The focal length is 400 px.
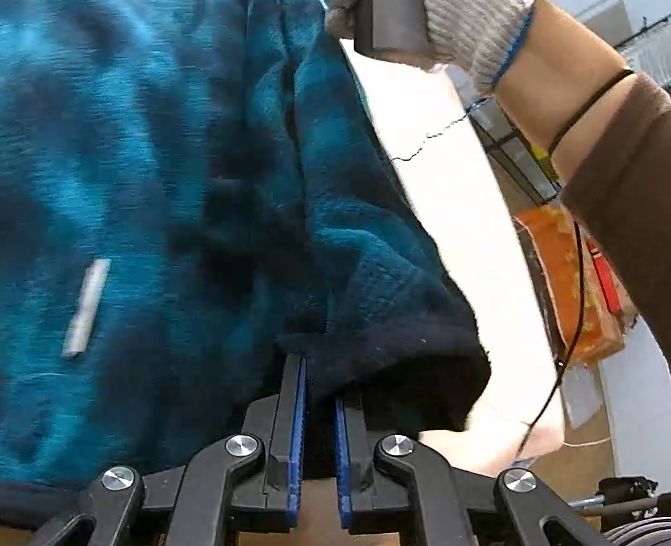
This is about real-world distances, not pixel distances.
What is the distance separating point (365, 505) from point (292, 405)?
33 millimetres

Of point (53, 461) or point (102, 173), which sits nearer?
point (53, 461)

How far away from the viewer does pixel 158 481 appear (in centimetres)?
6.8

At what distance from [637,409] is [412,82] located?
3108mm

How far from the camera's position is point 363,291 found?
0.12 metres

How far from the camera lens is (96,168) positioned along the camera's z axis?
133mm

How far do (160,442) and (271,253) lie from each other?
0.09 meters

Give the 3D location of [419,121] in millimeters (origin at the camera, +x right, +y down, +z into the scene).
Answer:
(104, -182, 448)

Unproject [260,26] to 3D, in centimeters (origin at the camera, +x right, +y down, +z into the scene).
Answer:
(-4.5, -15.7, 21.4)

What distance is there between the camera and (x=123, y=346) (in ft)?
0.41

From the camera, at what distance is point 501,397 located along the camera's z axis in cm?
34.0

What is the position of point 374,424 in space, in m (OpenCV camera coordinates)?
(0.010, 0.037, 0.091)

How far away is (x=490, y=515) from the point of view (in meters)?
0.06

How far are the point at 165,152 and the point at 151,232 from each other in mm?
40

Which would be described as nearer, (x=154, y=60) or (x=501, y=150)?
(x=154, y=60)

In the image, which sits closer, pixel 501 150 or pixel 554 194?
pixel 501 150

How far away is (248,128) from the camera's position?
19.4 centimetres

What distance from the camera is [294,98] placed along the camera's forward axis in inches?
7.32

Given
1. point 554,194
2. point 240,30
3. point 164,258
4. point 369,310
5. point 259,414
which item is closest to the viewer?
point 259,414

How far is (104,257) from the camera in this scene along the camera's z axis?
0.13 m

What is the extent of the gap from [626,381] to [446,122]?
297.6 cm

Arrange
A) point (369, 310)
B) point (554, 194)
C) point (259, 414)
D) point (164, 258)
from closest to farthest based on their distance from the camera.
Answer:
point (259, 414) → point (369, 310) → point (164, 258) → point (554, 194)
